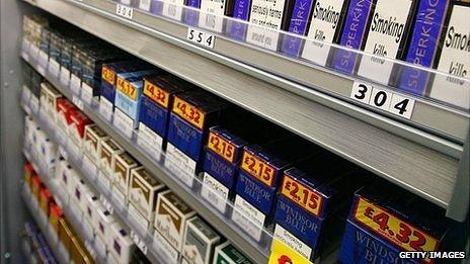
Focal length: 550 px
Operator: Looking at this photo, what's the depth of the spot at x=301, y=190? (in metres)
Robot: 0.393 m
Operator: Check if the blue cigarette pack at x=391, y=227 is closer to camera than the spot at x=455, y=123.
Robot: no
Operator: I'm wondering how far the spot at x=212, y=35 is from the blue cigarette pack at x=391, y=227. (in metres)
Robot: 0.185 m
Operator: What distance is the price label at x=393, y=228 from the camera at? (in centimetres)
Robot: 34.3 cm
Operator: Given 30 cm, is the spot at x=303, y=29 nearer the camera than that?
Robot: no
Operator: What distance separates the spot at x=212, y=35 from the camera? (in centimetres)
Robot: 40.8 cm
